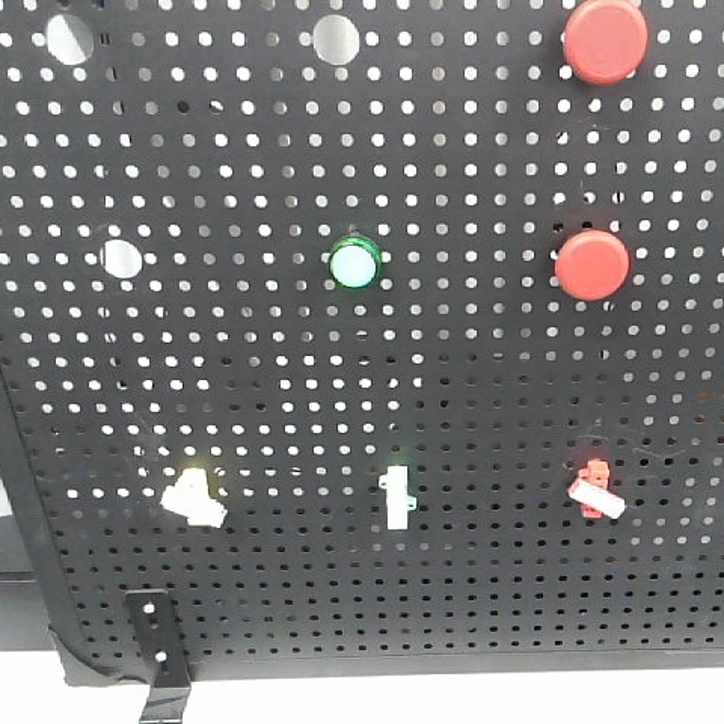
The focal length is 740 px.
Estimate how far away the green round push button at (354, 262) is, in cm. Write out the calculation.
Opposite edges: (335, 243), (373, 281)
True span ≈ 2.8 cm
Apparent span = √((373 − 335)² + (281 − 243)²) = 54 px
Depth = focal length × true span / apparent span = 740 × 2.8 / 54 = 38.4 cm
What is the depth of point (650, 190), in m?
0.396
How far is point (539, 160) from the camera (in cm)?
38.7
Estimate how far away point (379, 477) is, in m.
0.470
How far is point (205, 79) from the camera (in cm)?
36.7
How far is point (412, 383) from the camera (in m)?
0.445
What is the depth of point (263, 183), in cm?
38.8
